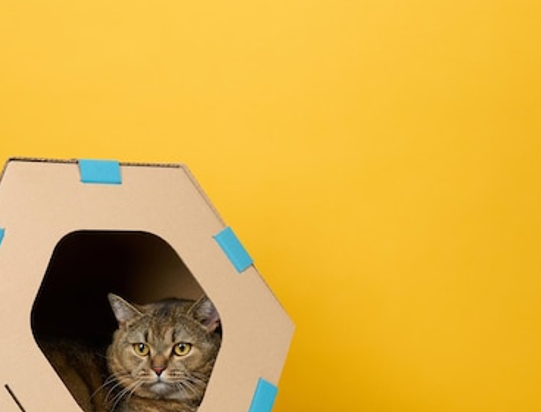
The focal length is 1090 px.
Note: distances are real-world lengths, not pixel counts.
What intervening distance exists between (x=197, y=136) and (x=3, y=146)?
1.01 feet

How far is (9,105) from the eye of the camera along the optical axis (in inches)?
67.3

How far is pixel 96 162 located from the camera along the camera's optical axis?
4.28ft

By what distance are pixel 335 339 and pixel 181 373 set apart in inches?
14.2

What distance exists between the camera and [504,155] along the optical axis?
177cm

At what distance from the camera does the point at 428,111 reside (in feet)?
5.81

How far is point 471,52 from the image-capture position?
1777 mm

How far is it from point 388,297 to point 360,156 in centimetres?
23

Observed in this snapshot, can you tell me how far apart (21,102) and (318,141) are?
478 millimetres

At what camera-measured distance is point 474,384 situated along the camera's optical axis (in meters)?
1.77

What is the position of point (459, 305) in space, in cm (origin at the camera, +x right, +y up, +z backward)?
(31, -16, -177)

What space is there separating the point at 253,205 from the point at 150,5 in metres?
0.36

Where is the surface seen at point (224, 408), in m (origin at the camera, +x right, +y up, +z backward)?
(-0.06, -0.25, -1.33)

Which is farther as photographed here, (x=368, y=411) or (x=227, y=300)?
(x=368, y=411)

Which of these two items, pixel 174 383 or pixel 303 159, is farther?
pixel 303 159

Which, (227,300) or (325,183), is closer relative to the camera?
(227,300)

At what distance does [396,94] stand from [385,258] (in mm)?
265

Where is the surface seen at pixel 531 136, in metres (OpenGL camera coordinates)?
(0.42, 0.11, -1.78)

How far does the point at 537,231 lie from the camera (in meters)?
1.77

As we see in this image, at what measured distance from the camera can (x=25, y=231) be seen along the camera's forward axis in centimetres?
126

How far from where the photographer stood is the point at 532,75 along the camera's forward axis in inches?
70.2
